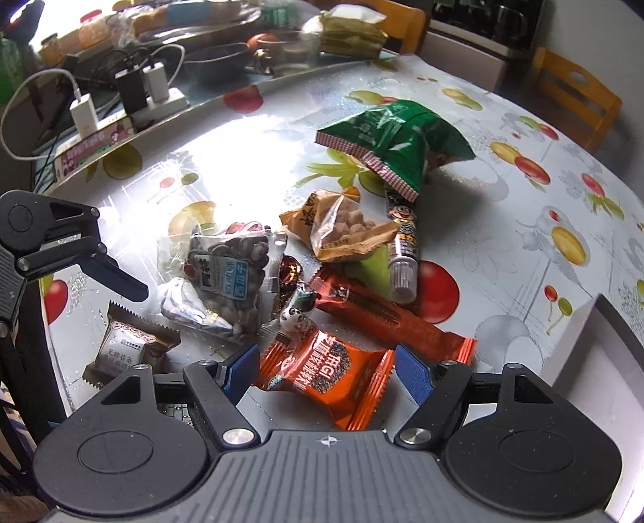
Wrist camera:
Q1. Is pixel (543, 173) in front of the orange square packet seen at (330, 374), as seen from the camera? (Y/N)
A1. N

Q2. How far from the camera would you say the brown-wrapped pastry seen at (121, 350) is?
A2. About 14.3 centimeters.

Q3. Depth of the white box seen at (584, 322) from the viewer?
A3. Approximately 15.9 centimeters.

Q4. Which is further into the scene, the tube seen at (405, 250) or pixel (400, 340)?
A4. The tube seen at (405, 250).

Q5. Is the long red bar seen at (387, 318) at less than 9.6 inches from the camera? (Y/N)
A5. Y

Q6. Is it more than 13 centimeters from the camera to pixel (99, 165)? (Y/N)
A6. Y

